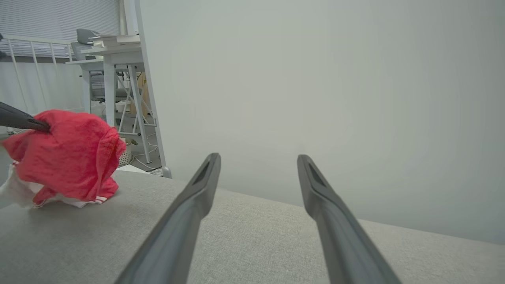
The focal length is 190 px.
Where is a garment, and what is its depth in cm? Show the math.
Location: (67, 158)
Endpoints: (60, 110), (68, 197)
Apparent size = sqrt((68 - 60)^2 + (197 - 110)^2) = 87 px
Actual size ≈ 12.4 cm
Depth = focal length * actual size / apparent size = 190 * 12.4 / 87 = 27.1 cm
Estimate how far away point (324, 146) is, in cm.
52.7
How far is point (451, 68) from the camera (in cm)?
36.9
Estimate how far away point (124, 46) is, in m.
0.86
